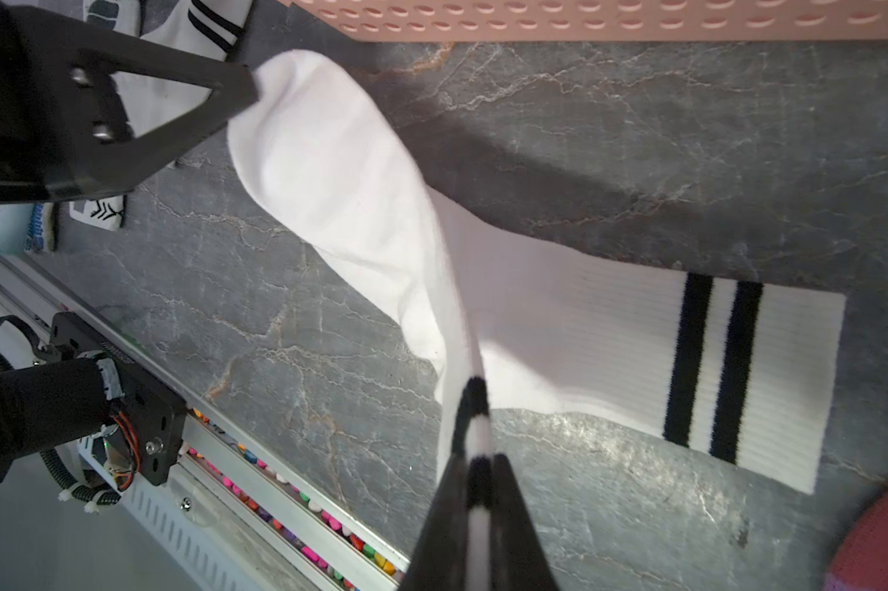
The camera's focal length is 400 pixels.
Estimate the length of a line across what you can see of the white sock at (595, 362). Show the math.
Physical size ≈ 25.4 cm
Endpoints: (266, 210), (817, 464)
Apparent size = √((817 − 266)² + (464 − 210)²) = 607 px
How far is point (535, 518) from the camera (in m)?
0.201
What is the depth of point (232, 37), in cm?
28.6
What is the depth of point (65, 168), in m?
0.152
